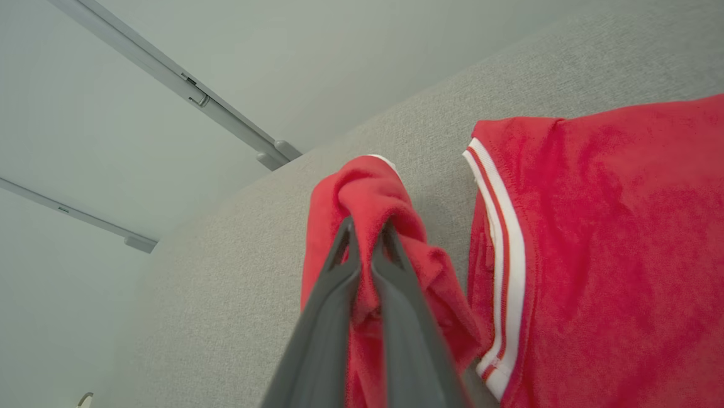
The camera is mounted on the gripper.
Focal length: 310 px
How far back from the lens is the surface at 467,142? From the viewpoint of this photo, the surface at 467,142 is 237 millimeters away.
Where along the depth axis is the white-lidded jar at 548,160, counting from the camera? This photo doesn't show any white-lidded jar.
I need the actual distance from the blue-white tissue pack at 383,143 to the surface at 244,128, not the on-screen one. There isn't a blue-white tissue pack in this view.
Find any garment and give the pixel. 632,264
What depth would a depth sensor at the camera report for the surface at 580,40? The surface at 580,40 sits 238 millimeters from the camera.
